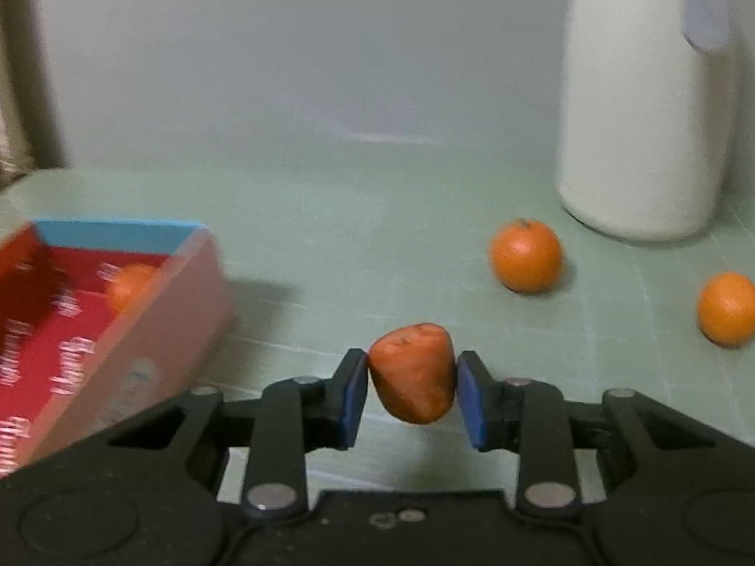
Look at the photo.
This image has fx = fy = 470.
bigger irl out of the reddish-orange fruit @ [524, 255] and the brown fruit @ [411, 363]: the reddish-orange fruit
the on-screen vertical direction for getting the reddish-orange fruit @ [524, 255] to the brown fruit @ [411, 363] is down
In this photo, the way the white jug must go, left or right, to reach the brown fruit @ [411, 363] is left.
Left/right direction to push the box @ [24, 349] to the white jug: right.
